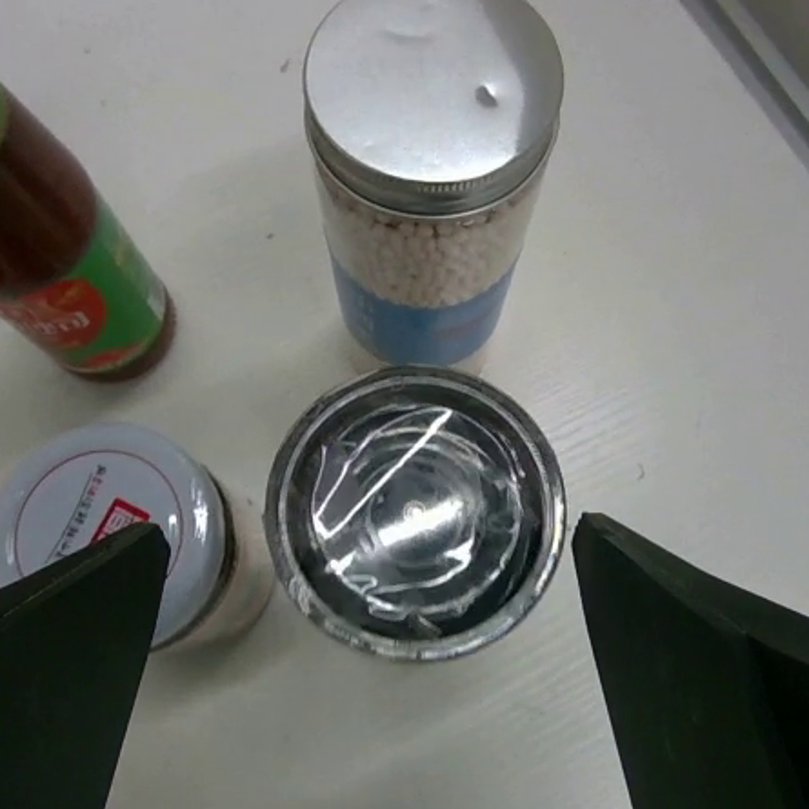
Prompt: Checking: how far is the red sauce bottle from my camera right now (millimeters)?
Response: approx. 189 millimeters

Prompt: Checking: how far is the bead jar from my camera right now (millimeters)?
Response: approx. 150 millimeters

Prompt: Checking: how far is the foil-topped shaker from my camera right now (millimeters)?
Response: approx. 149 millimeters

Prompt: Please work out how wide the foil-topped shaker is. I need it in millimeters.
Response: approx. 61 millimeters

